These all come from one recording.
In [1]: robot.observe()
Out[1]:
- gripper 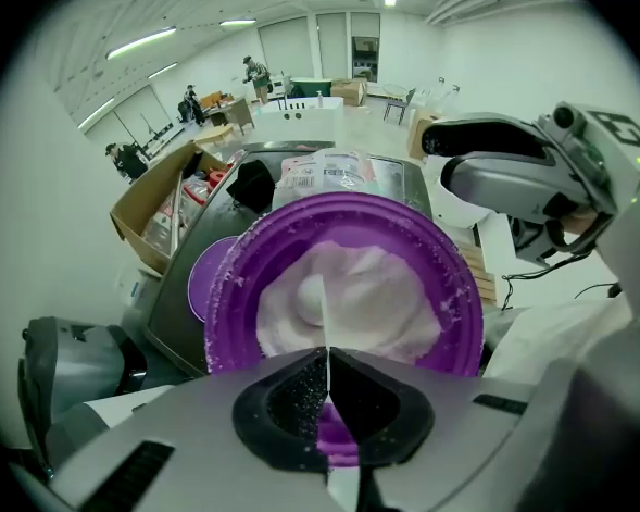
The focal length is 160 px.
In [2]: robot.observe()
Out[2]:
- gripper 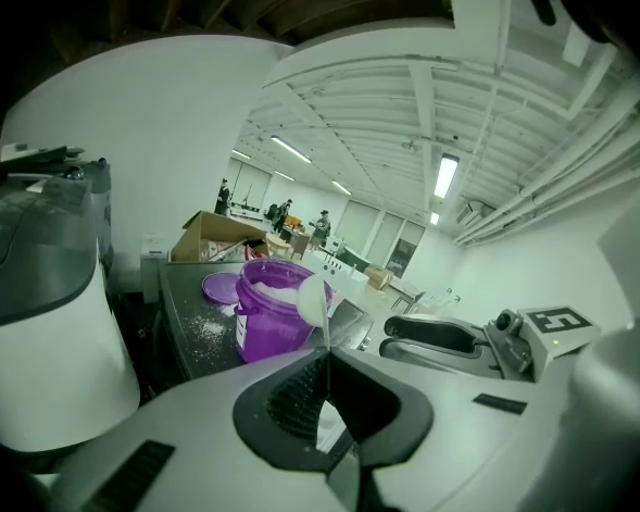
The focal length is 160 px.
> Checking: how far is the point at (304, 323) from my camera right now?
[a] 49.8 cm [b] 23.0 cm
b
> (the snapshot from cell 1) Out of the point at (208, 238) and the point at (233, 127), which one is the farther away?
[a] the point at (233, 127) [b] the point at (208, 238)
a
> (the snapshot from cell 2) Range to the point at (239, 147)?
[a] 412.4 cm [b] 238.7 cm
a
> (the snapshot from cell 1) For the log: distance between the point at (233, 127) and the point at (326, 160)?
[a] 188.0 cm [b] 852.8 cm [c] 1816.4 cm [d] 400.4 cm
d
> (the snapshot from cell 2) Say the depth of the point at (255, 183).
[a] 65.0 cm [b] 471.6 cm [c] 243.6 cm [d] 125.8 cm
b
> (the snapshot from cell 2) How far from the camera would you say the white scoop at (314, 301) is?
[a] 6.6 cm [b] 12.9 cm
b
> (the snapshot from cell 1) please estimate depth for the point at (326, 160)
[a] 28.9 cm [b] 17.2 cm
a
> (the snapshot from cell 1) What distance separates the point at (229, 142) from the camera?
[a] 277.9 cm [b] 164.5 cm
a
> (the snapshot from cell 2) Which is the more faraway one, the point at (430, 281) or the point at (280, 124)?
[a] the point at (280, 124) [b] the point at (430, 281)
b
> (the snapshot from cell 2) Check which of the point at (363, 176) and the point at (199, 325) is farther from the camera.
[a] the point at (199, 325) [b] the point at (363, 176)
b
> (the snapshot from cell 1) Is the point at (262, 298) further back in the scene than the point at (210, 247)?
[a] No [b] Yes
a
